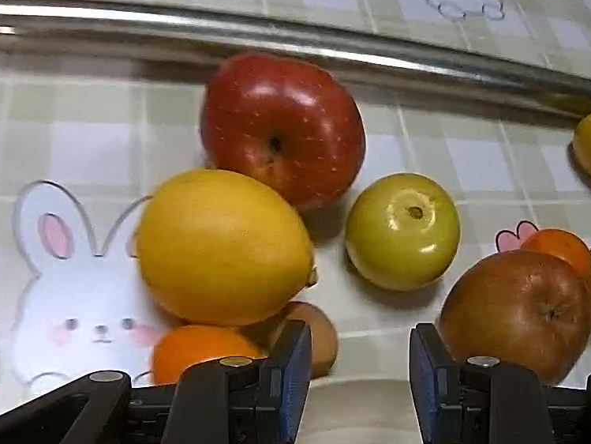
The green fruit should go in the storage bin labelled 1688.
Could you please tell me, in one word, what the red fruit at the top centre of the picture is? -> Apple
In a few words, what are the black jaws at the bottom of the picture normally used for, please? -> Gripping and picking up objects
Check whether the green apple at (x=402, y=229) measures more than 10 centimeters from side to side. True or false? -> False.
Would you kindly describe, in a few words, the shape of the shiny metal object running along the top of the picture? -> Long, straight and thin
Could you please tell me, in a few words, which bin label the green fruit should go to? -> Bin 1688
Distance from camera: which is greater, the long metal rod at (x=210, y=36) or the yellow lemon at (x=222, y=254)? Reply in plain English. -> I think the long metal rod.
